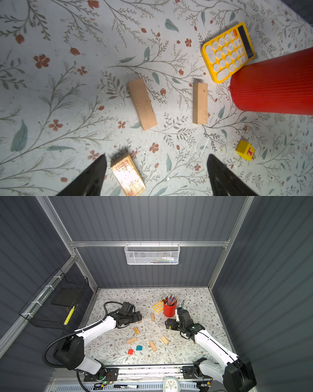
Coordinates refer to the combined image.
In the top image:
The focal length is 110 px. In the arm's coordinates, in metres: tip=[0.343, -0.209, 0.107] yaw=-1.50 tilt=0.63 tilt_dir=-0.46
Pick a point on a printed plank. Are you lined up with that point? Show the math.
Printed plank: pixel (127, 175)
Where the gripper would land, going straight down: (135, 134)
Offset right in the picture: about -0.013 m
Offset up in the picture: about -0.050 m
Picture right, in the arm's axes = (cos(yaw), sin(yaw)) = (cos(-1.50), sin(-1.50)) = (0.071, -0.997)
Picture up, in the arm's axes = (-sin(yaw), cos(yaw)) = (0.997, 0.071)
Move = offset right * picture right + offset up * picture up = -0.013 * (0.071, -0.997) + (-0.050) * (0.997, 0.071) = (-0.051, 0.009) m
New position = tip + move = (0.343, -0.209) + (-0.051, 0.009) = (0.292, -0.200) m
Length of the move = sqrt((-0.051)^2 + 0.009^2) = 0.052 m
Lined up (within 0.02 m)? 0.052 >= 0.02, so no
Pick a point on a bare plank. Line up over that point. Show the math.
Bare plank: pixel (142, 103)
Where the gripper would land, going straight down: (135, 134)
Offset right in the picture: about 0.007 m
Offset up in the picture: about 0.049 m
Picture right, in the arm's axes = (cos(yaw), sin(yaw)) = (cos(-1.50), sin(-1.50)) = (0.071, -0.997)
Picture up, in the arm's axes = (-sin(yaw), cos(yaw)) = (0.997, 0.071)
Move = offset right * picture right + offset up * picture up = 0.007 * (0.071, -0.997) + 0.049 * (0.997, 0.071) = (0.049, -0.004) m
New position = tip + move = (0.343, -0.209) + (0.049, -0.004) = (0.392, -0.213) m
Length of the move = sqrt(0.049^2 + (-0.004)^2) = 0.049 m
Lined up to begin with (within 0.02 m)? 0.049 >= 0.02, so no
